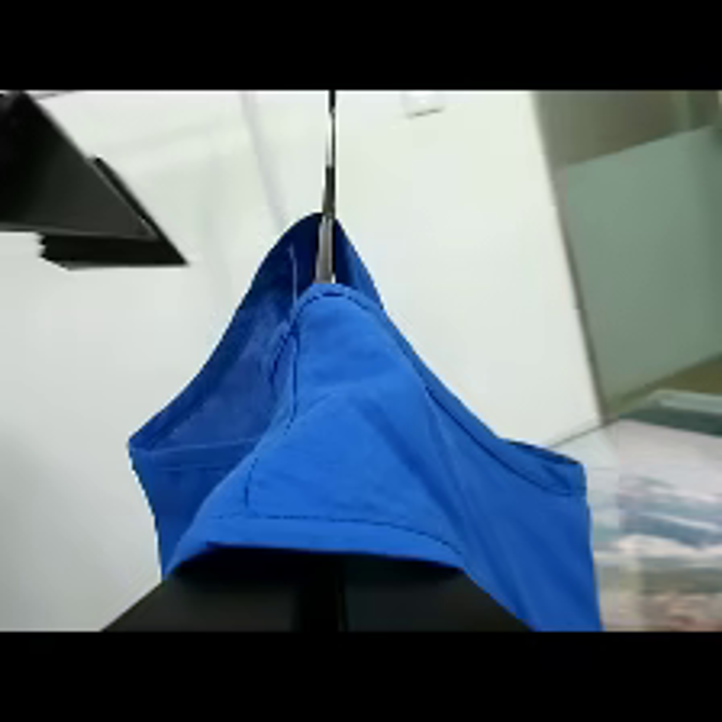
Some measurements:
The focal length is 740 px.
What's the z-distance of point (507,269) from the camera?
1.327 m
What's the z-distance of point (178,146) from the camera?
1.077 m
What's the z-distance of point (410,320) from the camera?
1.280 m
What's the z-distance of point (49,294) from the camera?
1.068 m
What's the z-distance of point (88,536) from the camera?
1.156 m
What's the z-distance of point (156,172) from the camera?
1.073 m
